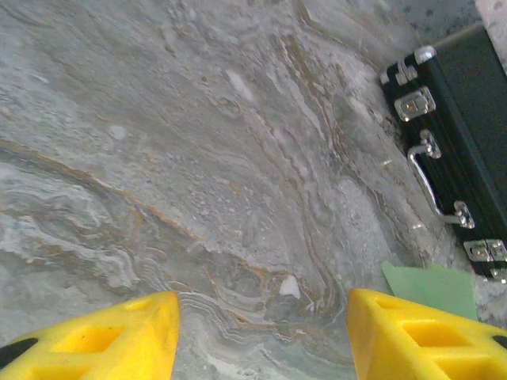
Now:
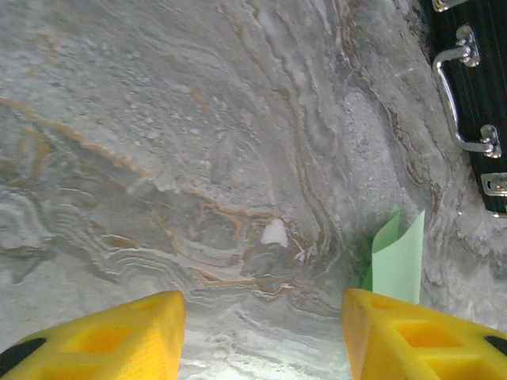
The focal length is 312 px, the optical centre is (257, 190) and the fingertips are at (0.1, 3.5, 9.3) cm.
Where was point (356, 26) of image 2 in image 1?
[343, 133]
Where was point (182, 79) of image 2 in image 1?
[224, 175]
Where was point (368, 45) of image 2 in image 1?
[354, 146]
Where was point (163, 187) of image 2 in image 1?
[210, 248]
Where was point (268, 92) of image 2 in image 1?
[282, 182]
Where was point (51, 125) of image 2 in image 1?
[144, 206]
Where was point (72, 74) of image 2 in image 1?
[158, 175]
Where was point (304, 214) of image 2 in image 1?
[312, 272]
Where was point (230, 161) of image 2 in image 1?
[256, 230]
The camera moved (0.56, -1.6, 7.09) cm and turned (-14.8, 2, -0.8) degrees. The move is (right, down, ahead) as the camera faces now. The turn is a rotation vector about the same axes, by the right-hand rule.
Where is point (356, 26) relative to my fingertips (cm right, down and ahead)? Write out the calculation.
Match in image 1: (343, 133)
Lens distortion: small, but there's too little parallax to triangulate reliably
Depth by eye ≈ 23.9 cm
Right of the camera ≈ 7.7 cm
Down from the camera ≈ -12.7 cm
From the fingertips = (right, down, depth) - fingertips = (7.7, -12.7, 23.9) - (0.1, 3.5, 9.3) = (7.6, -16.2, 14.6) cm
Between the fingers? no
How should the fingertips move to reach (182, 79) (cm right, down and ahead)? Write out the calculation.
Match in image 1: (224, 175)
Lens distortion: small
Corrected for the turn = (224, 175) rotated by (14.8, -2, 0.8) degrees = (212, 90)
Parallax in x = 212 - 182 = 30 px
Pixels from centre = 212 - 257 = -45 px
Depth = (focal length · move right - pixels from centre · move ahead) / parallax = (312 · 0.56 - (-45) · 7.09) / 30 = (174.72 - (-319.05)) / 30 = 493.77 / 30 = 16.5 cm
Right of the camera = (x - centre x) · depth / focal length = (182 - 257) · 16.5 / 312 = -4.0 cm
Down from the camera = (y - centre y) · depth / focal length = (79 - 190) · 16.5 / 312 = -5.9 cm
From the fingertips = (right, down, depth) - fingertips = (-4.0, -5.9, 16.5) - (0.1, 3.5, 9.3) = (-4.1, -9.4, 7.2) cm
Between the fingers? no
